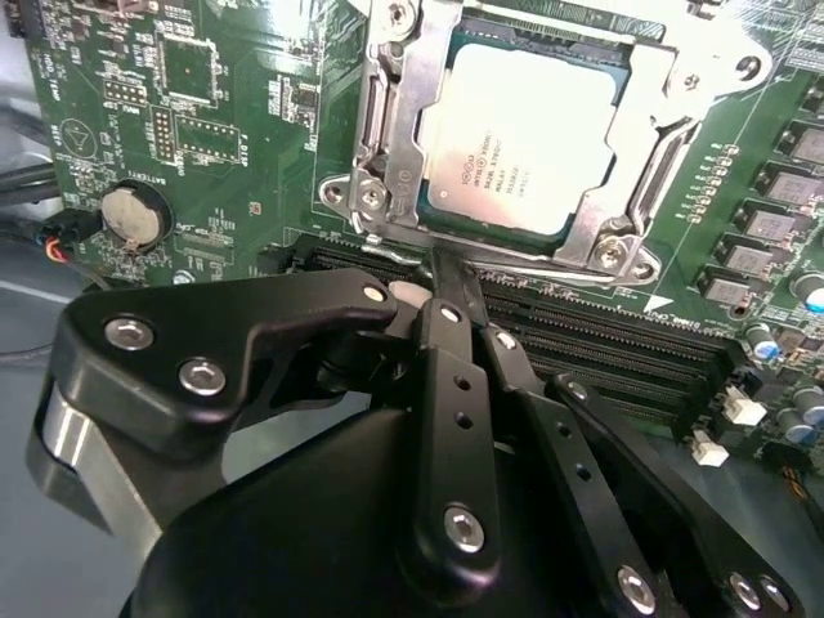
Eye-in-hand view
From the image, the width of the cpu at (522, 135) is estimated at five centimetres.
Looking through the camera, the cpu at (522, 135) is about thirteen centimetres away.
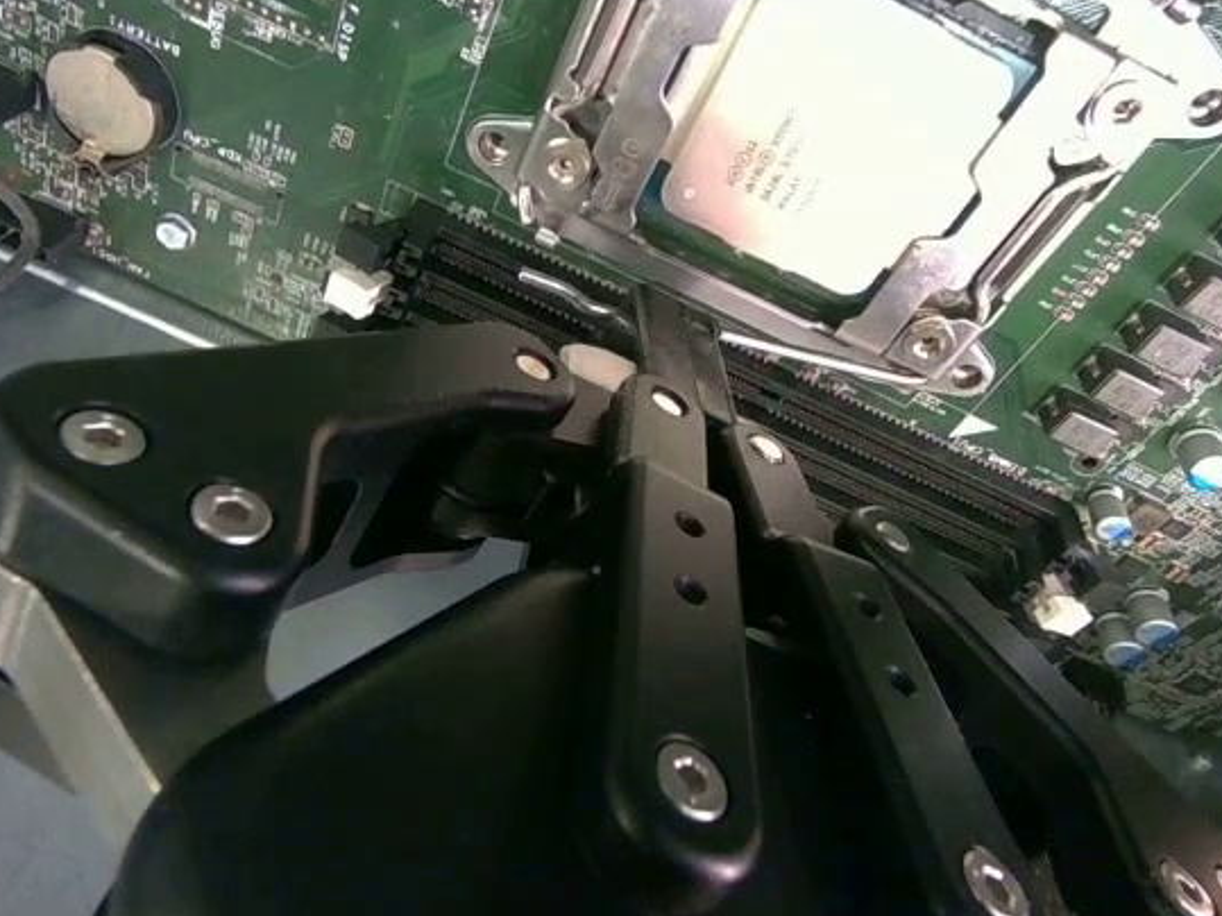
Looking through the camera, the cpu at (871, 123) is about thirteen centimetres away.
